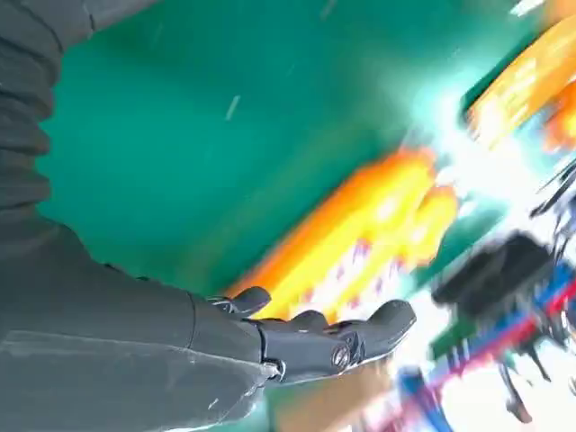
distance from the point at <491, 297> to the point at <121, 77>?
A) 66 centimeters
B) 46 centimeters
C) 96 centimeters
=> C
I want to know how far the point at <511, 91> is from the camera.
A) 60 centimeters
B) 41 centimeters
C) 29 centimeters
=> B
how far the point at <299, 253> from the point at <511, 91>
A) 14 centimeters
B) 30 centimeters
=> B
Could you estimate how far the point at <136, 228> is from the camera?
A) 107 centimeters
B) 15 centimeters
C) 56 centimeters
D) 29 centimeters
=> D
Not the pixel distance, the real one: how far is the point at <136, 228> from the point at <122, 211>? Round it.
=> 2 centimeters
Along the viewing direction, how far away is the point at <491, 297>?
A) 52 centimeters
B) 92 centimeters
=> B
